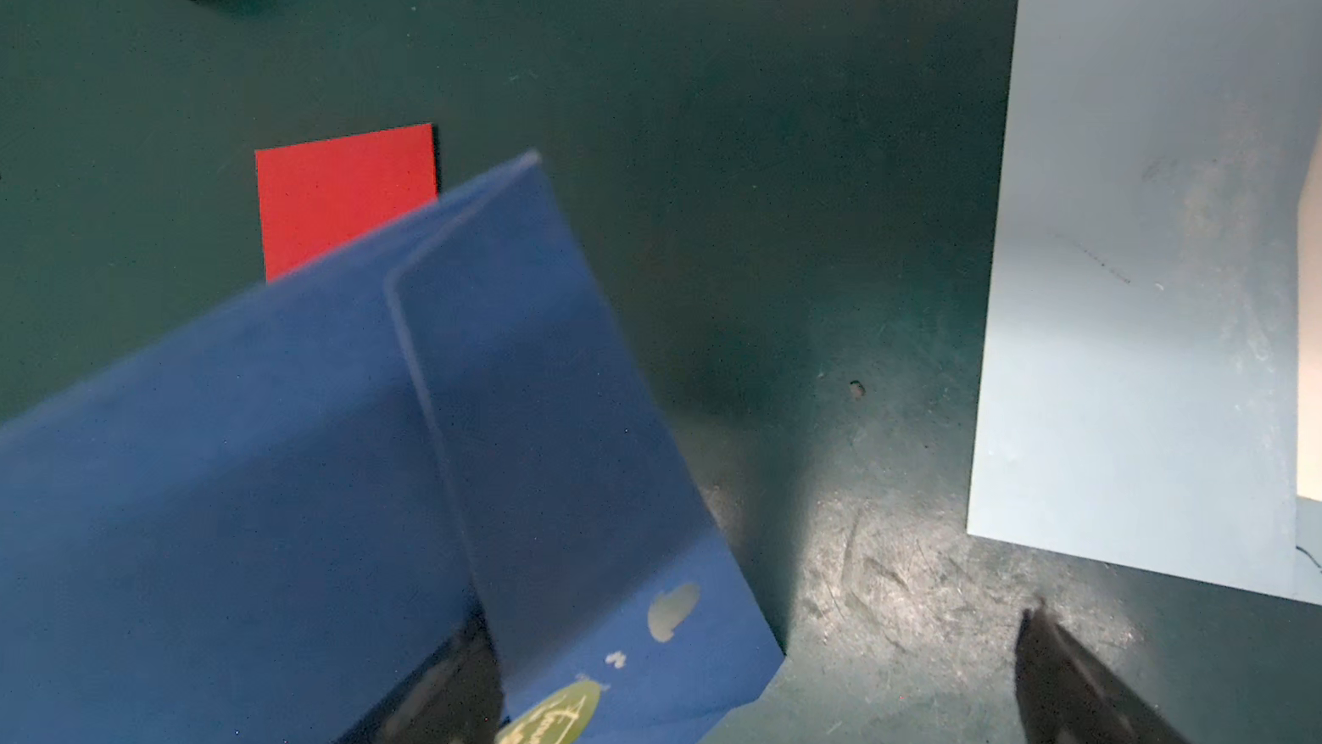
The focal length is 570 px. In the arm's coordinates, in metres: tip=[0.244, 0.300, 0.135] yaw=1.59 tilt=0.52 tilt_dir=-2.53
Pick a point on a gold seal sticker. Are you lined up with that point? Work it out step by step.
Gold seal sticker: pixel (549, 728)
Where the gripper would land: (848, 467)
Offset right in the picture ≈ -0.054 m
Offset up in the picture ≈ -0.037 m
Picture right, in the arm's axes = (cos(yaw), sin(yaw)) = (cos(1.59), sin(1.59)) = (-0.019, 1.000)
Picture up, in the arm's axes = (-sin(yaw), cos(yaw)) = (-1.000, -0.019)
Move = offset right * picture right + offset up * picture up = -0.054 * (-0.019, 1.000) + (-0.037) * (-1.000, -0.019) = (0.038, -0.053) m
New position = tip + move = (0.244, 0.300) + (0.038, -0.053) = (0.282, 0.247) m
Length of the move = sqrt(0.038^2 + (-0.053)^2) = 0.065 m
Lined up (within 0.02 m)? 0.065 >= 0.02, so no
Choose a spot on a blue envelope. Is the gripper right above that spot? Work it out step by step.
Blue envelope: pixel (333, 544)
Where the gripper would land: (848, 467)
Offset right in the picture ≈ -0.044 m
Offset up in the picture ≈ 0.026 m (measured parallel to the ground, though from here the point appears below the landing spot)
Picture right, in the arm's axes = (cos(yaw), sin(yaw)) = (cos(1.59), sin(1.59)) = (-0.019, 1.000)
Picture up, in the arm's axes = (-sin(yaw), cos(yaw)) = (-1.000, -0.019)
Move = offset right * picture right + offset up * picture up = -0.044 * (-0.019, 1.000) + 0.026 * (-1.000, -0.019) = (-0.025, -0.044) m
New position = tip + move = (0.244, 0.300) + (-0.025, -0.044) = (0.219, 0.256) m
Length of the move = sqrt((-0.025)^2 + (-0.044)^2) = 0.051 m
Lined up (within 0.02 m)? 0.051 >= 0.02, so no
